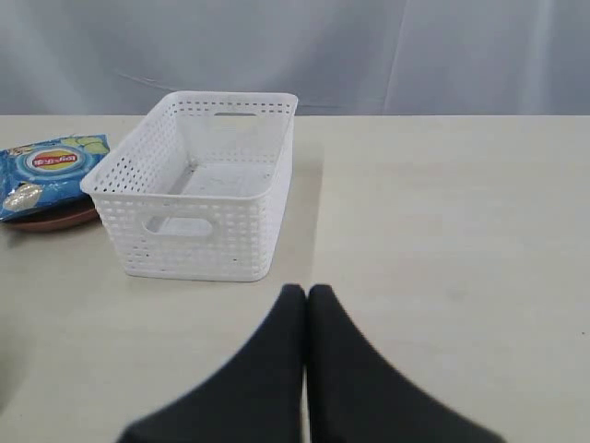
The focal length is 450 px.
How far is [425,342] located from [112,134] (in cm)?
50.3

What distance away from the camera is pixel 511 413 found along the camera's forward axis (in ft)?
0.939

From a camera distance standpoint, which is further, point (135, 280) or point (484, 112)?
point (484, 112)

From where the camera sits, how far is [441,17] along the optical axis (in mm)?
801

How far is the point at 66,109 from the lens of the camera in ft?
3.284

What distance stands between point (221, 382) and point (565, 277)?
0.394 m

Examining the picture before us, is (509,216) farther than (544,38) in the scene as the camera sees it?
No

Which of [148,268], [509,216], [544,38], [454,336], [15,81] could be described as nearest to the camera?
[454,336]

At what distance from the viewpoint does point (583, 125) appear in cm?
61.7

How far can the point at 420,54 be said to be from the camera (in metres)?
0.842

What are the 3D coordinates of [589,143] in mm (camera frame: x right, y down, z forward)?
(370, -74, 575)

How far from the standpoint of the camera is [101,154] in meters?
0.504

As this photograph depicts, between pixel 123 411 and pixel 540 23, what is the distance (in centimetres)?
85.7

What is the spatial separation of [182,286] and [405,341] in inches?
7.30

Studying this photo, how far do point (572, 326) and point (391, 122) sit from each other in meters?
0.375

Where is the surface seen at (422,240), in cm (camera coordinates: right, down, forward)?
(12.1, 3.5, 42.7)

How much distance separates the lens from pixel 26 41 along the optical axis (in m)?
0.912

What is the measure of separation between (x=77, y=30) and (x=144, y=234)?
0.725m

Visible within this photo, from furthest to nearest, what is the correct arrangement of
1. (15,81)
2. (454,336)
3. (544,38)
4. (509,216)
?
1. (15,81)
2. (544,38)
3. (509,216)
4. (454,336)

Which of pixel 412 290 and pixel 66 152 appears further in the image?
pixel 66 152

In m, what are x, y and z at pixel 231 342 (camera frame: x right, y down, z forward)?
(-0.046, 0.103, 0.335)

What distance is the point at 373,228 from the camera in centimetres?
44.4

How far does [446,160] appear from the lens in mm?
552
